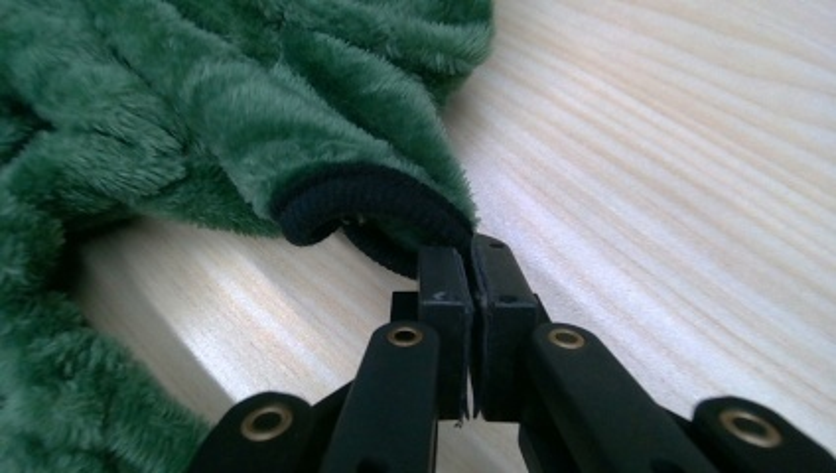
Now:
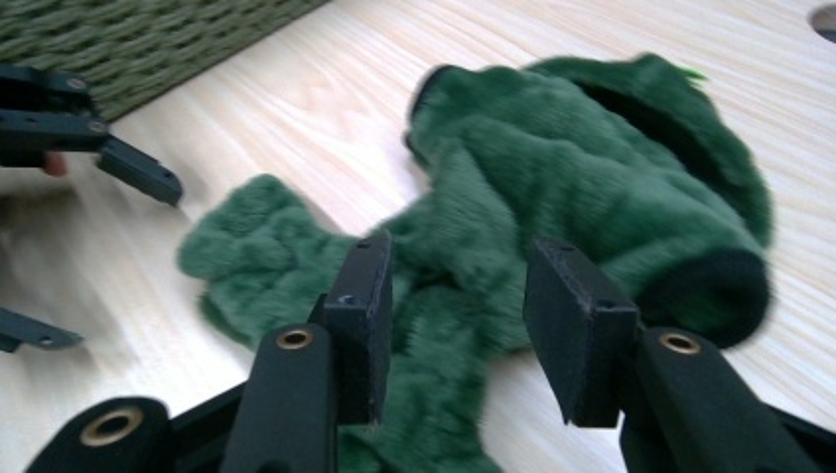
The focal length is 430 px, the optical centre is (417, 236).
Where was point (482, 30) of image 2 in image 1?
out of view
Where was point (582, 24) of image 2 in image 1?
out of view
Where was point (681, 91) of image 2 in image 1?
out of view
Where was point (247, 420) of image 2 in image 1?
on the gripper
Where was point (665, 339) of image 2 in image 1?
on the gripper
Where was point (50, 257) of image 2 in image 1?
out of view
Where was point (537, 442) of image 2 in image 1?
[250, 312]
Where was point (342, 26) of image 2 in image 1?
out of view
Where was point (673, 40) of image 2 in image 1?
out of view
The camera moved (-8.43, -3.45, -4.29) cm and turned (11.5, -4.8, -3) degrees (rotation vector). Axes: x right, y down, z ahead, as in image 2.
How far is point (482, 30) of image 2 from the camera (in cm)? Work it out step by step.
In image 1: out of view, so can't triangulate
Depth by eye ~ 29.8 cm
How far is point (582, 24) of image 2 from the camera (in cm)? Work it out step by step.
In image 1: out of view, so can't triangulate
Depth by eye ~ 29.3 cm
